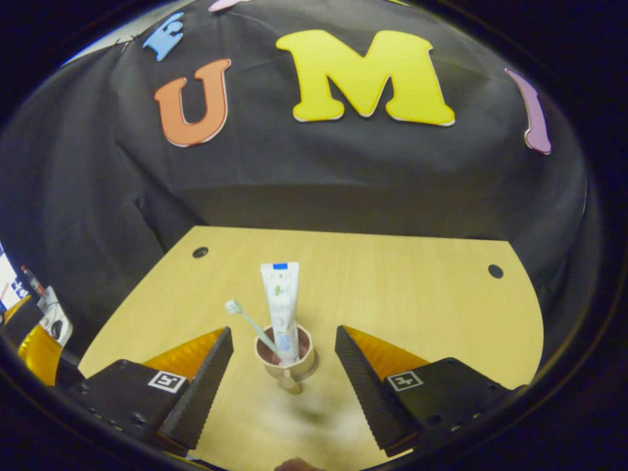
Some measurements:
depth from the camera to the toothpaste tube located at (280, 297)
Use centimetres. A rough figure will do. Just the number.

23

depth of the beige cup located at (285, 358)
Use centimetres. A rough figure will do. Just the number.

23

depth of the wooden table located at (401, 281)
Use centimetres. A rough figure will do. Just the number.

43

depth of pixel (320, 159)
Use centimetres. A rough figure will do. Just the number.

45

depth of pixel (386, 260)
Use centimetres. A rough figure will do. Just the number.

49

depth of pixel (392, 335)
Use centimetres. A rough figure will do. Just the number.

32

